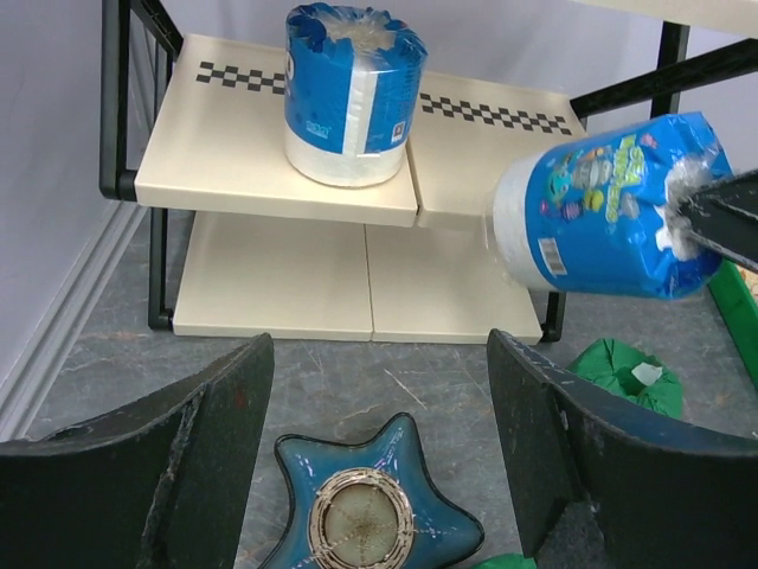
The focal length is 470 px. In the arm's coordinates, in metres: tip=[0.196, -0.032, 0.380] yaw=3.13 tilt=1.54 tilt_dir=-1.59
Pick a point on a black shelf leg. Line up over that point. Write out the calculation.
Black shelf leg: pixel (159, 314)
Where the gripper would land: (300, 538)
Offset right in the image ~ -0.182 m
Offset up in the image ~ 0.215 m
Image right, in the arm's axes = (cos(yaw), sin(yaw)) = (cos(3.13), sin(3.13)) = (-1.000, 0.012)
Image up, in the arm's axes = (-sin(yaw), cos(yaw)) = (-0.012, -1.000)
Move = offset right * image right + offset up * image up = -0.182 * (-1.000, 0.012) + 0.215 * (-0.012, -1.000) = (0.179, -0.217) m
Goal = tip + move = (0.196, -0.032) + (0.179, -0.217) = (0.375, -0.249) m
Distance to move = sqrt(0.179**2 + (-0.217)**2) = 0.281 m
Lined up before moving (within 0.02 m)? 0.281 >= 0.02, so no
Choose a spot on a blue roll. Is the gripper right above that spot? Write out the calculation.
Blue roll: pixel (357, 59)
Where the gripper would land: (300, 538)
Offset right in the image ~ -0.012 m (measured parallel to the ground, though from here the point appears right of the landing spot)
Offset up in the image ~ 0.245 m
Image right, in the arm's axes = (cos(yaw), sin(yaw)) = (cos(3.13), sin(3.13)) = (-1.000, 0.012)
Image up, in the arm's axes = (-sin(yaw), cos(yaw)) = (-0.012, -1.000)
Move = offset right * image right + offset up * image up = -0.012 * (-1.000, 0.012) + 0.245 * (-0.012, -1.000) = (0.009, -0.245) m
Goal = tip + move = (0.196, -0.032) + (0.009, -0.245) = (0.205, -0.277) m
Distance to move = sqrt(0.009**2 + (-0.245)**2) = 0.245 m
Lined up (within 0.02 m)? 0.245 >= 0.02, so no
